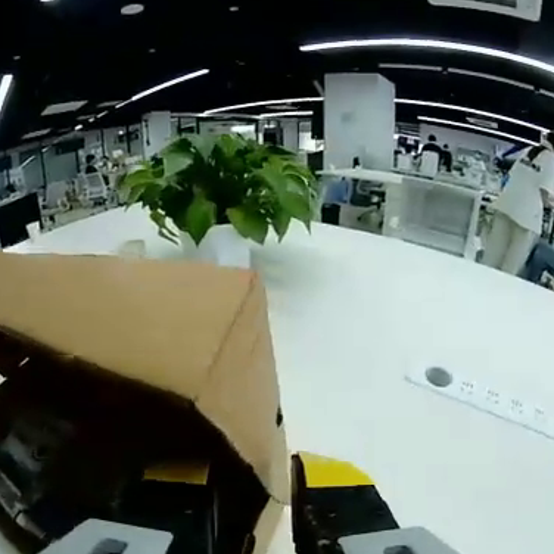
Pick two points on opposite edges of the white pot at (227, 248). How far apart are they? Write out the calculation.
Physical size: about 13.6 cm
Edge pixels: (181, 246), (249, 246)
Size in pixels = 249 - 181 = 68 px
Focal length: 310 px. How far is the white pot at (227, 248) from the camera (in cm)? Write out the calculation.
Distance from the camera = focal length * physical size / size in pixels = 310 * 13.6 / 68 = 62.0 cm
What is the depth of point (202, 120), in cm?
548.5
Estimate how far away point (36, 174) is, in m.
4.456
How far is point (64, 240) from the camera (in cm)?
104.9
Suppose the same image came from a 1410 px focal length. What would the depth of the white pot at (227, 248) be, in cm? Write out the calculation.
Distance from the camera = focal length * physical size / size in pixels = 1410 * 13.6 / 68 = 282.0 cm
